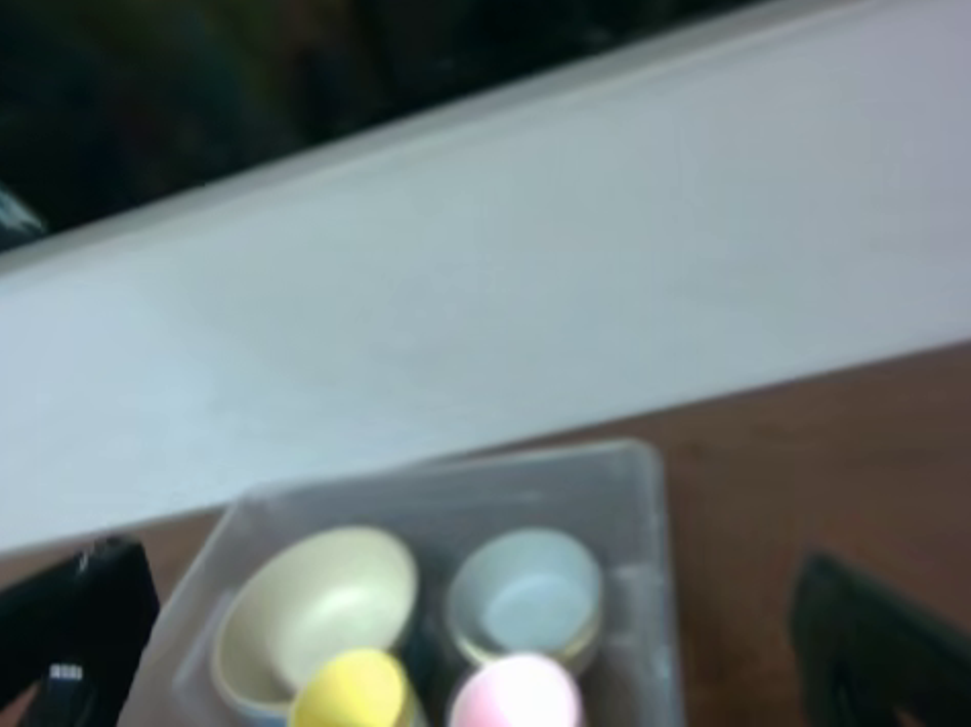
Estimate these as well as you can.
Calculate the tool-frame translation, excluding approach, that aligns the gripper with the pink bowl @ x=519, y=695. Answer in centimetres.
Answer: Shift 3.4 centimetres right and 28.1 centimetres down.
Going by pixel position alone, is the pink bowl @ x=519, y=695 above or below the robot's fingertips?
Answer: The pink bowl @ x=519, y=695 appears below the robot's fingertips in the image.
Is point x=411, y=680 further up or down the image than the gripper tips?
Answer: Point x=411, y=680 is further down in the image.
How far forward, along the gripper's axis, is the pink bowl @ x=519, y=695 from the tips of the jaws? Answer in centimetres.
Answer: 20.6 centimetres more.
